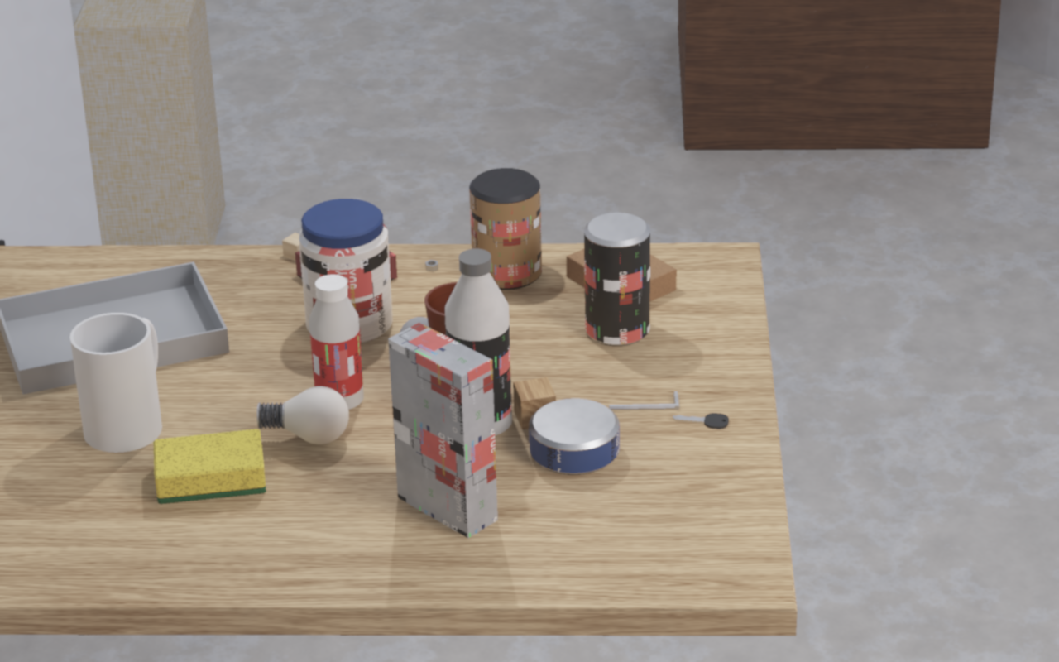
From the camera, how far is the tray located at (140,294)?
2.57 m.
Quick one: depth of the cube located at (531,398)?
2.33 m.
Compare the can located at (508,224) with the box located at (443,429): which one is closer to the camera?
The box.
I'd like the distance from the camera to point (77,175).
3.68 m.
